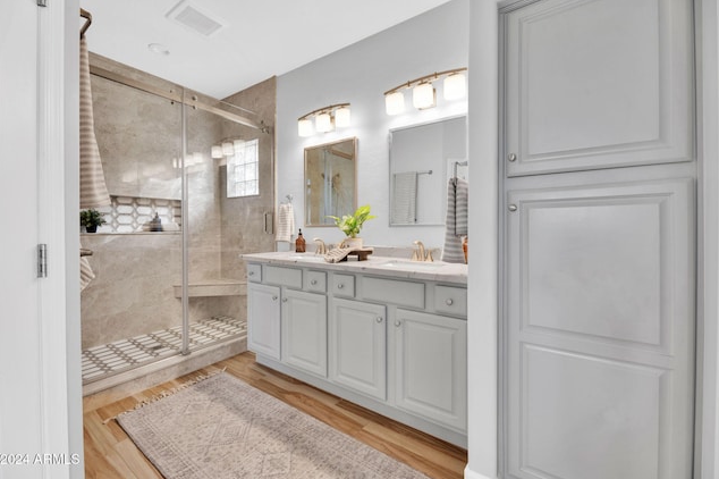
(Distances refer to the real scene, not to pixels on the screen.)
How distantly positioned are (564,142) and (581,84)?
0.68 feet

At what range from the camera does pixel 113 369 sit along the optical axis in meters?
2.50

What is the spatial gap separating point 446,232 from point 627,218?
975mm

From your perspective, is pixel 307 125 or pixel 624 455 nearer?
pixel 624 455

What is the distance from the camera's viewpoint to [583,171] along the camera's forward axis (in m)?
1.21

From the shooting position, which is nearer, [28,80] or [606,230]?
[28,80]

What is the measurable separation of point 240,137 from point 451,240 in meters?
2.57

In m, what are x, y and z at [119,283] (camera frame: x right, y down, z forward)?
(-2.31, 0.42, 3.19)

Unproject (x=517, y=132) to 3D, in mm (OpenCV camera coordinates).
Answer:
(634, -429, 1320)

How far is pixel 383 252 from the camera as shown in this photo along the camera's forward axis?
8.50 feet

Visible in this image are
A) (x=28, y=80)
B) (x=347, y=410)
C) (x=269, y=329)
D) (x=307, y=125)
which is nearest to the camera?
(x=28, y=80)

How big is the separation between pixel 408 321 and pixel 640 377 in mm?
980

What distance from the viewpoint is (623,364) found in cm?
115

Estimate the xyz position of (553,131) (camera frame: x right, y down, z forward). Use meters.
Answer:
(0.74, -0.41, 1.25)

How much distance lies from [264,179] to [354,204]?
49.2 inches

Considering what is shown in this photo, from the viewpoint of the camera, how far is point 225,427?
6.27ft

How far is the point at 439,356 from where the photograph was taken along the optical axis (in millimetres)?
1719

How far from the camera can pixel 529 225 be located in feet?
4.30

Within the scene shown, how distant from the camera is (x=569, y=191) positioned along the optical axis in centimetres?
123

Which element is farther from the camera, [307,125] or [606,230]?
[307,125]

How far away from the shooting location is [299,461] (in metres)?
1.64

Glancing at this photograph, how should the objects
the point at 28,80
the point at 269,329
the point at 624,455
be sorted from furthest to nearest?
the point at 269,329 → the point at 624,455 → the point at 28,80

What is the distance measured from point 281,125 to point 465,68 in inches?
74.6
